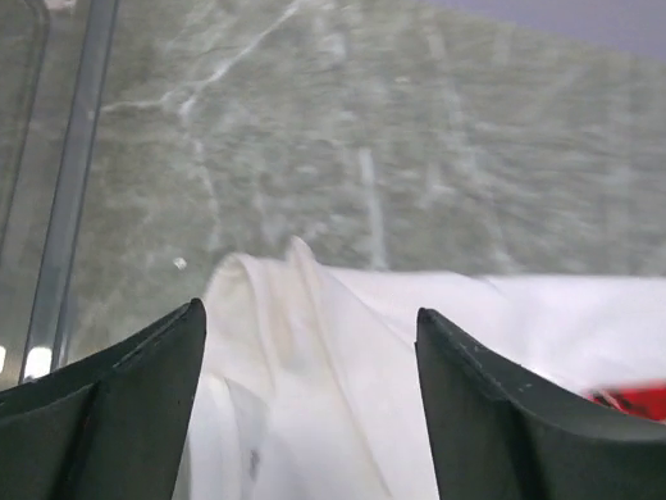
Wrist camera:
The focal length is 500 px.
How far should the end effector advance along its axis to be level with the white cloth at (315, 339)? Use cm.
9.2 cm
